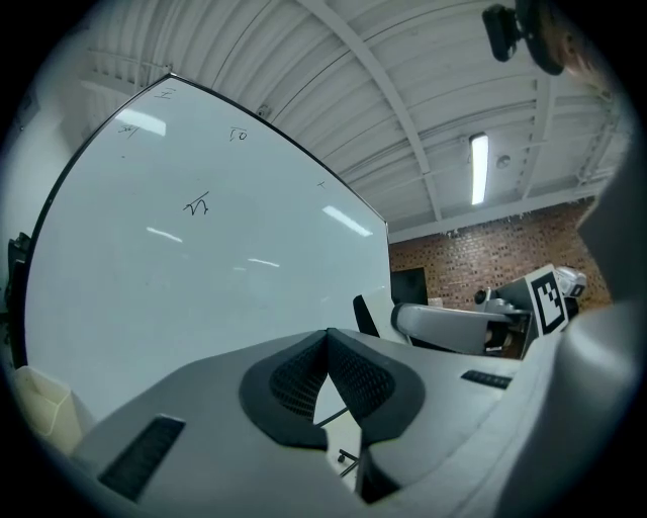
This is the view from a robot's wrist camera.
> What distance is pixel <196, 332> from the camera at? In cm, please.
Around 19.7 cm.
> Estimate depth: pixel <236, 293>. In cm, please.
Around 26.1 cm.
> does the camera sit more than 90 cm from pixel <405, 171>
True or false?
True.
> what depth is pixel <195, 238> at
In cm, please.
Around 22.0 cm.
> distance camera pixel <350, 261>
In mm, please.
Around 551 mm.
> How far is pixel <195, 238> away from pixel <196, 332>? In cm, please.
Around 16.2 cm.
